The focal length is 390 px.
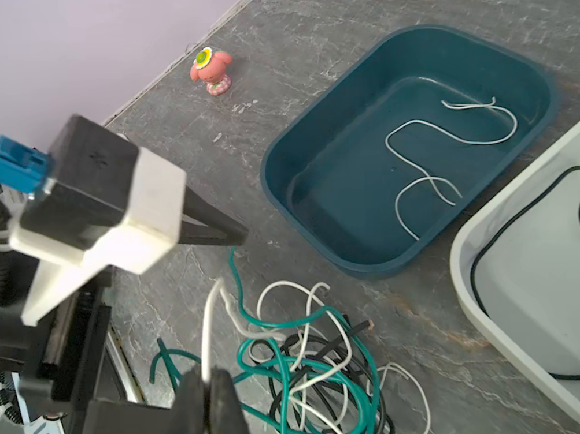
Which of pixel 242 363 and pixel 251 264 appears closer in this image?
pixel 242 363

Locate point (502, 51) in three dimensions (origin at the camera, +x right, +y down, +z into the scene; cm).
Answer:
(18.7, -14.4, 39.2)

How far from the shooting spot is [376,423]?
0.341 meters

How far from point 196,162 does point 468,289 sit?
1.053ft

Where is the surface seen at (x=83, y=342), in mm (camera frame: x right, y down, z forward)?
(-99, 57, 177)

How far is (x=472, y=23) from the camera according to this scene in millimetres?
495

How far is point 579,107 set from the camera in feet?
1.413

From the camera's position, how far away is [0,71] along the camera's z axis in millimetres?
453

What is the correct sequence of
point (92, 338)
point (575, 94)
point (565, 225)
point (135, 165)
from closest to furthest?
point (135, 165) → point (92, 338) → point (565, 225) → point (575, 94)

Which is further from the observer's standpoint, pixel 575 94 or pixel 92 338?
pixel 575 94

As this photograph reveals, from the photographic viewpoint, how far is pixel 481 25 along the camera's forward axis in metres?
0.492

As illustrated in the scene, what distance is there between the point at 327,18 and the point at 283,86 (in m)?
0.122

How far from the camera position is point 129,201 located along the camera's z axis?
11.4 cm

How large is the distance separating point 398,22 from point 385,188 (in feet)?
0.749

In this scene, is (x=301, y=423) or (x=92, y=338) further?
(x=301, y=423)

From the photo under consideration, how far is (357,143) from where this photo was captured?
45.4 cm

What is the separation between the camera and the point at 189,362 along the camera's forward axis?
399 millimetres

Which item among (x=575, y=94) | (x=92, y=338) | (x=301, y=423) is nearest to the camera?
(x=92, y=338)

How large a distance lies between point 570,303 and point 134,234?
0.363 m

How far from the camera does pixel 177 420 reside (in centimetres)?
7.3

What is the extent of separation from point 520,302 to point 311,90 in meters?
0.295

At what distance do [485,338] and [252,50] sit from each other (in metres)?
0.425

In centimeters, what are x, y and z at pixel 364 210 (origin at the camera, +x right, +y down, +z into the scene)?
(7.0, -0.9, 42.4)
